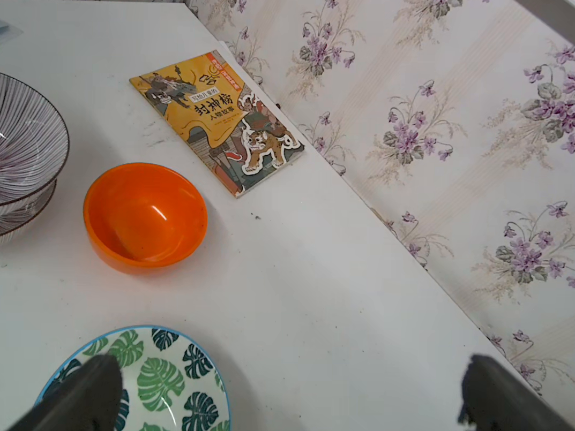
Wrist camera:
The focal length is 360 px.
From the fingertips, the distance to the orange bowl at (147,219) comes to 325 mm.
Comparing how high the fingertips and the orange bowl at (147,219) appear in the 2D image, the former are lower.
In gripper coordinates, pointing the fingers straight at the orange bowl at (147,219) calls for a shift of 150 mm to the left and 128 mm down.
